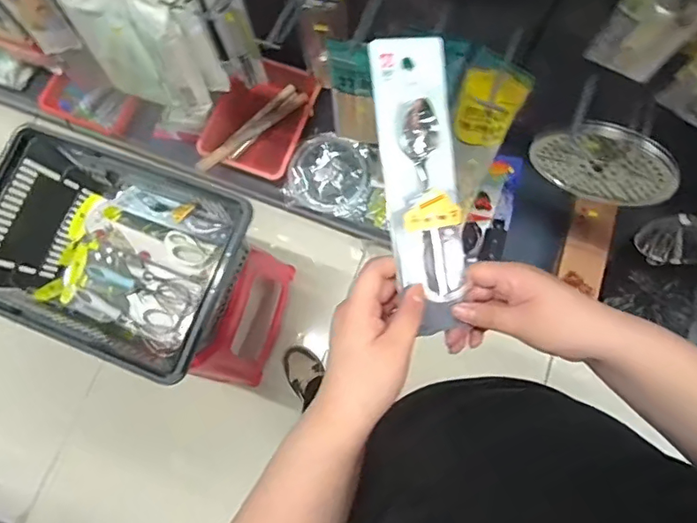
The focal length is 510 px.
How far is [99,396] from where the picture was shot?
1668 mm

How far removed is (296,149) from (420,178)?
1.02 metres

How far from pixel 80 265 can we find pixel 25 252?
133mm

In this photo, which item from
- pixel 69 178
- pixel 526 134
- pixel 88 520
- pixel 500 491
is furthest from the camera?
pixel 88 520

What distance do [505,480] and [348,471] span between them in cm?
12.0

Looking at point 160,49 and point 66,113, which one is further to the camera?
point 66,113

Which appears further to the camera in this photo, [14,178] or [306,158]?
[306,158]

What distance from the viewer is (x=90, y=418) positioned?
1.65 metres

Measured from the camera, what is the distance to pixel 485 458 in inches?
16.26

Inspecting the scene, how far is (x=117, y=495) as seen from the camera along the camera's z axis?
1.67 metres

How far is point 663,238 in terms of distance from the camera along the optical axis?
108.0cm

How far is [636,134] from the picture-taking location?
0.71m

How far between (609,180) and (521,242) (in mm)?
505

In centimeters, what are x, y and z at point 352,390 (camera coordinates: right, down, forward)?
(0.2, 9.7, 40.3)

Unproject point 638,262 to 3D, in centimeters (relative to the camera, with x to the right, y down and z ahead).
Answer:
(69.4, -0.4, 124.8)

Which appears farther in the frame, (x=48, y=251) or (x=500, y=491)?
(x=48, y=251)

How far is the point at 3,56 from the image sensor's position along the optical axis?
1.35 meters

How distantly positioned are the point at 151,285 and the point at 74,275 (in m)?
0.16

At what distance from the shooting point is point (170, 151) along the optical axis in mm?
1541

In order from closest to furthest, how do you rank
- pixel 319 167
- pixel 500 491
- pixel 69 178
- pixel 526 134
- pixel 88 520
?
pixel 500 491
pixel 69 178
pixel 526 134
pixel 319 167
pixel 88 520

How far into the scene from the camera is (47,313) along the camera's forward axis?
34.46 inches

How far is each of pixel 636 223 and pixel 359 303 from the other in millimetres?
1066

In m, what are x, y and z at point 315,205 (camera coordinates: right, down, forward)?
(-0.093, -0.161, 1.385)
